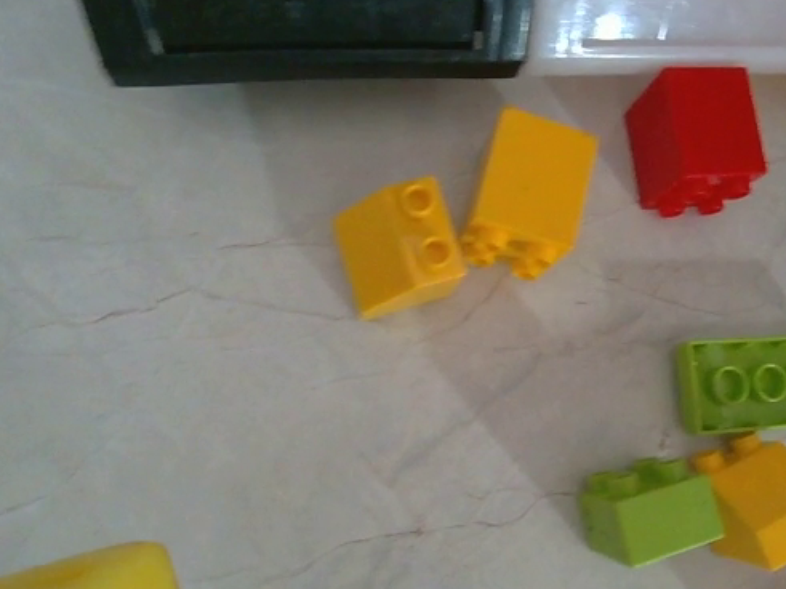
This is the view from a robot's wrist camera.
To keep the yellow brick at [527, 215] in the shot while discarding one half, left or right, which half goes?
left
If the red cube at [693, 130] is pushed straight away from the yellow brick at [527, 215], which way does the red cube at [693, 130] slide in the image, right or left?
right
